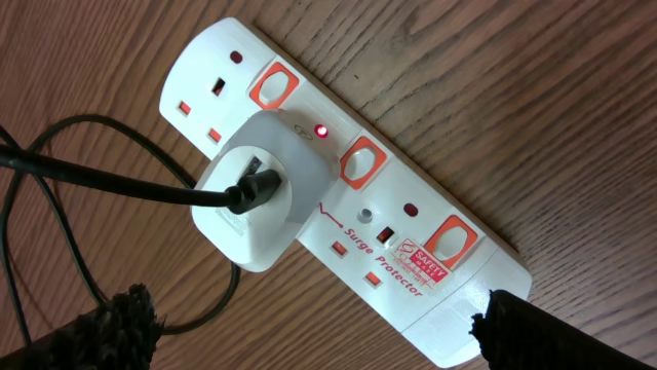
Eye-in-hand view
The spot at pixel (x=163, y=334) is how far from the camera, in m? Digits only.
0.260

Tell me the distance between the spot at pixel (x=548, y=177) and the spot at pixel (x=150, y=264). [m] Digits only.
0.260

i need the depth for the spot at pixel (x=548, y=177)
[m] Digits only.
0.153

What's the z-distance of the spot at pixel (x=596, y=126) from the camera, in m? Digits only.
0.143

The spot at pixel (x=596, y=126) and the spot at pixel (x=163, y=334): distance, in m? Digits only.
0.308

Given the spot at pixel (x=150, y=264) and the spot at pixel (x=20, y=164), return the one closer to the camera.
spot at pixel (x=20, y=164)

